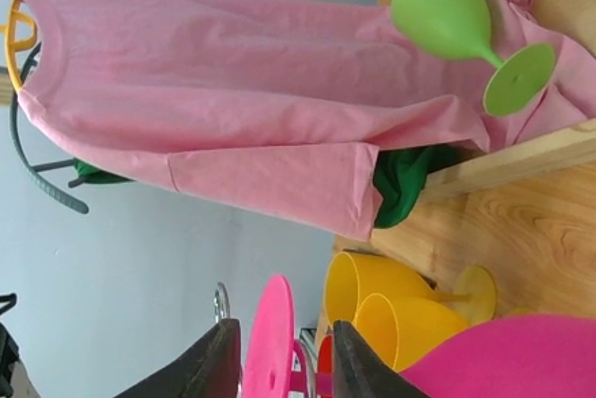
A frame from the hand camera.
The camera sees the pink shirt at x=185, y=81 at a depth of 0.521 m.
The side-to-side move that centers the gripper on the pink shirt at x=185, y=81 is 0.114 m to the left.
